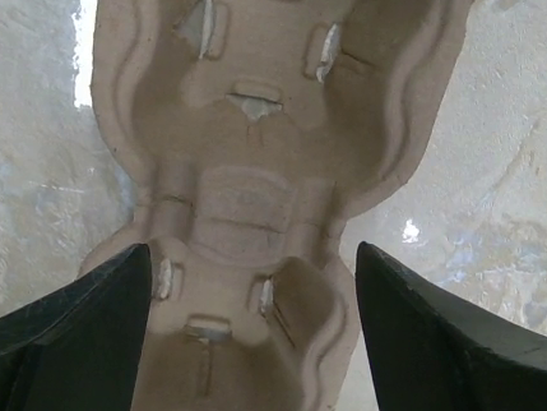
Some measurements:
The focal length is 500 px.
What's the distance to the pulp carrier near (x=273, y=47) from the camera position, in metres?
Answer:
0.185 metres
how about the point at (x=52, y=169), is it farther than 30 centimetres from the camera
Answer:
Nope
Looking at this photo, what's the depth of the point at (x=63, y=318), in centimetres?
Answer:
8.8 centimetres
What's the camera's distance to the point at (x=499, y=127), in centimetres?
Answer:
20.5 centimetres
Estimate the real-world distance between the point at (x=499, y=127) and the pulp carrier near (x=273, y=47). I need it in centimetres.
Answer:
9.8 centimetres
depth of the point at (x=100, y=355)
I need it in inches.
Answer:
4.0 inches
